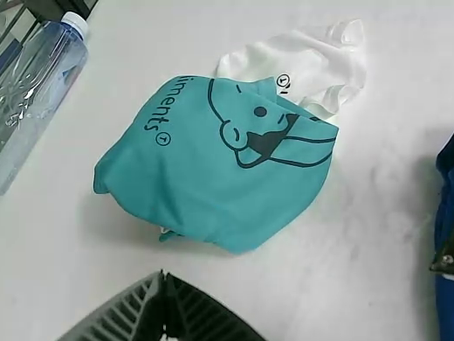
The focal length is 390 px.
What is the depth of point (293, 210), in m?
0.307
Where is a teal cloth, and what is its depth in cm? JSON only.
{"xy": [218, 162], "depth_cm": 30.7}
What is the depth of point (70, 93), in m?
0.488
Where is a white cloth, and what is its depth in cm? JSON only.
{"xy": [315, 65], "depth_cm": 35.7}
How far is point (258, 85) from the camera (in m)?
0.342
